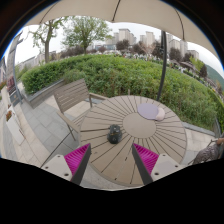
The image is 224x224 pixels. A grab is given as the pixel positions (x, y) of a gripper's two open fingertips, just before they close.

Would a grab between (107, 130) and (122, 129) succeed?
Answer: Yes

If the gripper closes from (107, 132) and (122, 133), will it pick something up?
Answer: Yes

